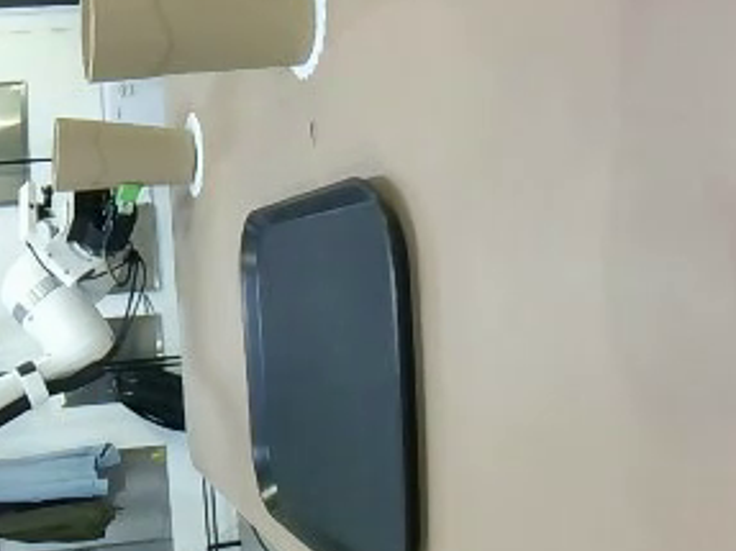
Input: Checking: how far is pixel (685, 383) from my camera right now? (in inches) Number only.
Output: 12.6
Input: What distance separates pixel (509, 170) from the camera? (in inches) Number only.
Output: 16.8
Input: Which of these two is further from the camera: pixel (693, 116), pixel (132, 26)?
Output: pixel (132, 26)
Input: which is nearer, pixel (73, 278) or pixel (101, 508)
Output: pixel (73, 278)
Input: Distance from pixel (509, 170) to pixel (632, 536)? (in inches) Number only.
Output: 6.8
